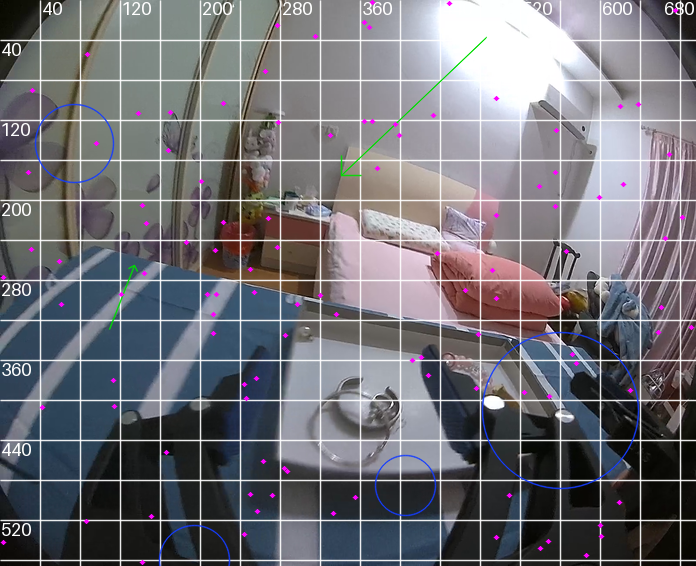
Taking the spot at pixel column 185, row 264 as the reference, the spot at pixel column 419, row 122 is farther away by 0.36 m.
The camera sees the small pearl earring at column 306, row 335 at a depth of 0.31 m.
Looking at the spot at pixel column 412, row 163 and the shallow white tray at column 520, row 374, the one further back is the spot at pixel column 412, row 163.
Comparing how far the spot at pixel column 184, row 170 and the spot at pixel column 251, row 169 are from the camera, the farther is the spot at pixel column 251, row 169.
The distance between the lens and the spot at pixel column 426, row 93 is 1.72 m.
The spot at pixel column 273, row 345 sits 0.29 m from the camera.
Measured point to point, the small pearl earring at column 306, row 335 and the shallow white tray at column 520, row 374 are 0.31 m apart.
